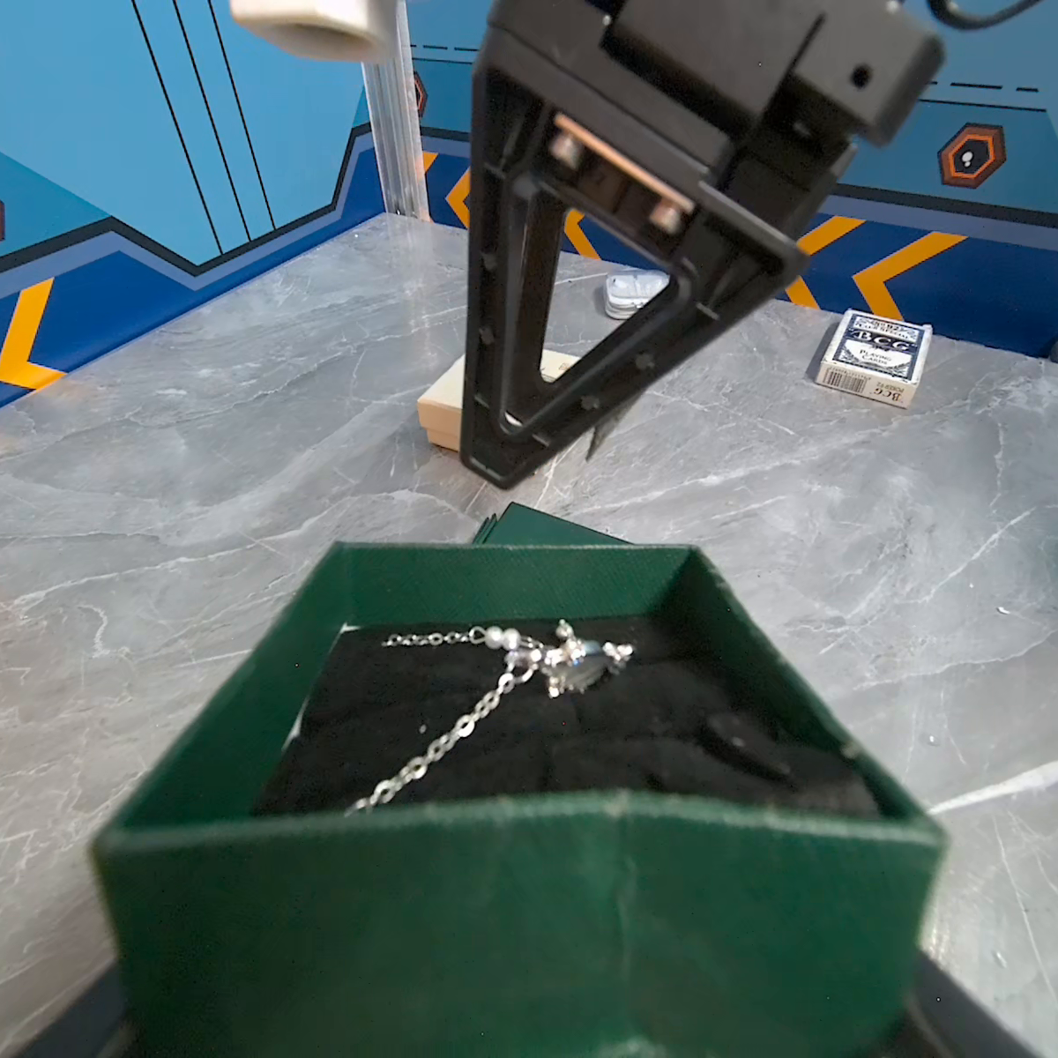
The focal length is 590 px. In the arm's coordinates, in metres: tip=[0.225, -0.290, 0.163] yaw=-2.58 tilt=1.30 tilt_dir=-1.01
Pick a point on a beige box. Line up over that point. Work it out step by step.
Beige box: at (439, 406)
Where the gripper would land: (529, 1041)
Gap right in the picture ≈ -0.055 m
Gap up in the picture ≈ 0.297 m
Picture right, in the arm's axes = (cos(yaw), sin(yaw)) = (cos(-2.58), sin(-2.58)) = (-0.846, -0.533)
Picture up, in the arm's axes = (-sin(yaw), cos(yaw)) = (0.533, -0.846)
Move = gap right * picture right + gap up * picture up = -0.055 * (-0.846, -0.533) + 0.297 * (0.533, -0.846) = (0.205, -0.222) m
New position = tip + move = (0.225, -0.290) + (0.205, -0.222) = (0.430, -0.512) m
Distance to move = sqrt(0.205^2 + (-0.222)^2) = 0.302 m
Lined up already (within 0.02 m)? 0.302 >= 0.02, so no
